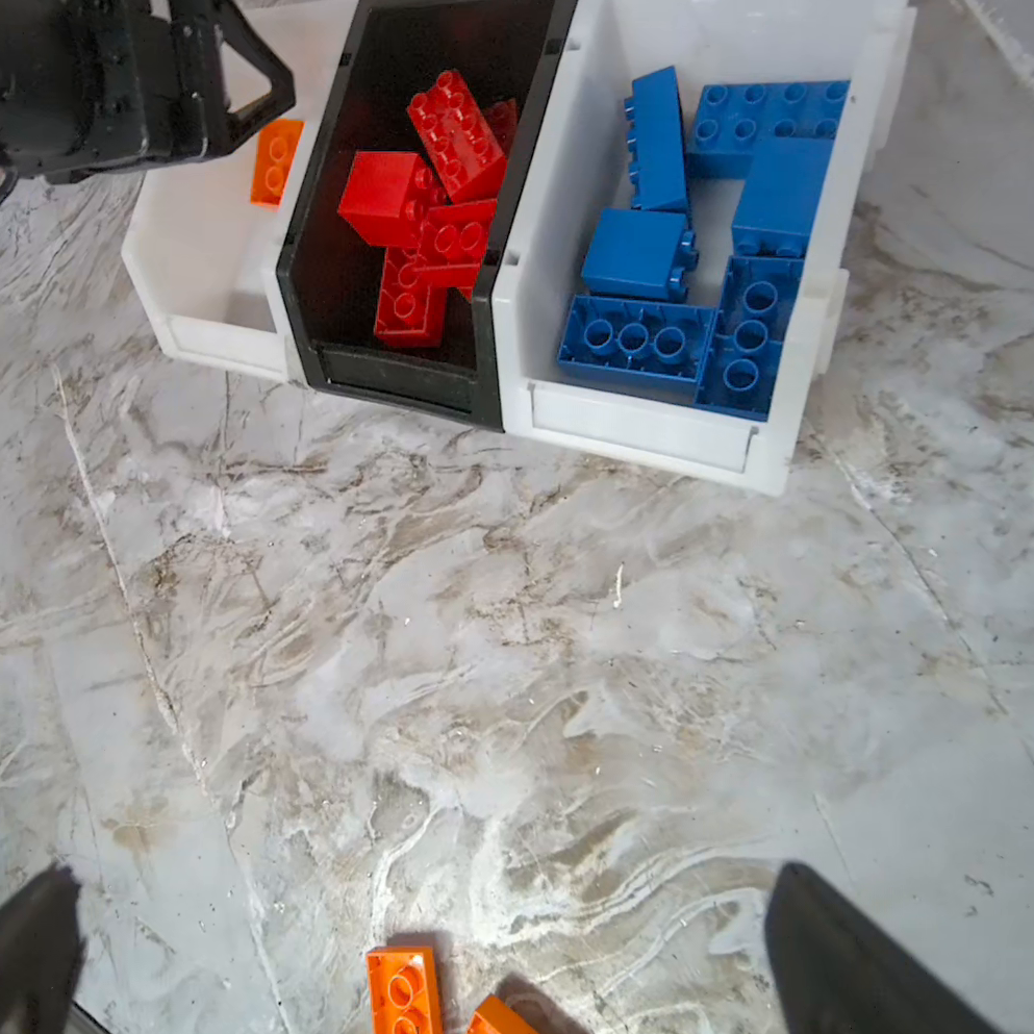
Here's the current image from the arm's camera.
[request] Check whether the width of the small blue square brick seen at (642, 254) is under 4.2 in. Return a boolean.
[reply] True
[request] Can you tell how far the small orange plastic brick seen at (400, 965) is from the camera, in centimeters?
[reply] 32.6 cm.
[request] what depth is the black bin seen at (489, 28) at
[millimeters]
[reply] Roughly 332 mm.
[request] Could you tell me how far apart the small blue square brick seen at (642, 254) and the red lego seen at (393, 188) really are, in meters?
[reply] Around 0.126 m.
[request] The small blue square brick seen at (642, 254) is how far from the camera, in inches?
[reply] Estimated at 12.0 in.
